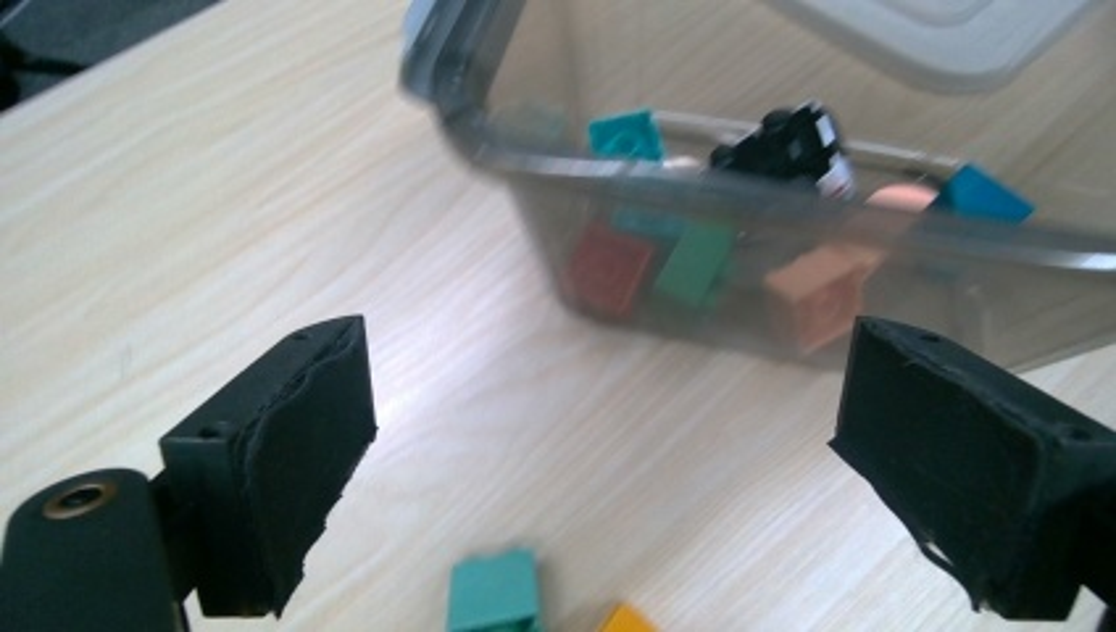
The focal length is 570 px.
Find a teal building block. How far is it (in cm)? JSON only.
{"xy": [493, 585], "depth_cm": 20.7}
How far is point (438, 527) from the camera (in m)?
0.234
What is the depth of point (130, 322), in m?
0.287
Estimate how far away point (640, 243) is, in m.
0.182
